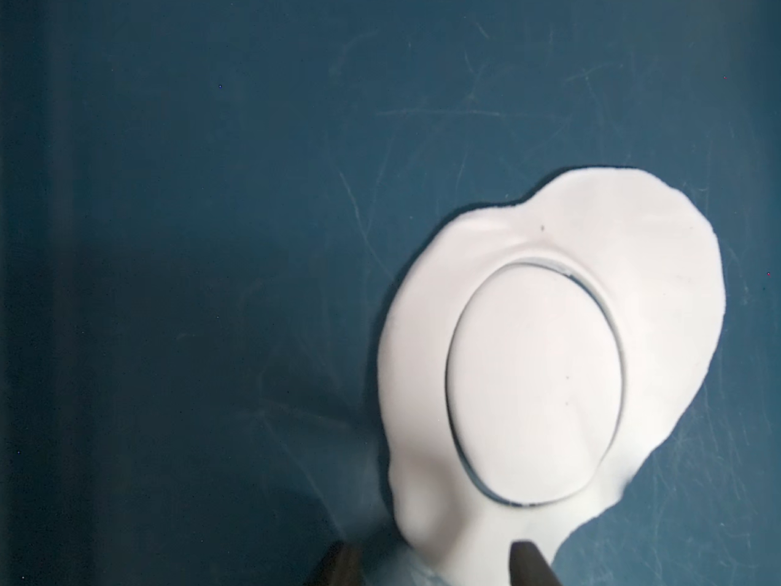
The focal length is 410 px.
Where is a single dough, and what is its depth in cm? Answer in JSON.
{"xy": [667, 269], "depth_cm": 14.1}
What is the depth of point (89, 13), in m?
0.082
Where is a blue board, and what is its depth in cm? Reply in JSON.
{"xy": [174, 219], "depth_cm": 8.8}
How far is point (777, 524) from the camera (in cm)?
17.4
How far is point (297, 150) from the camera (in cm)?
9.7
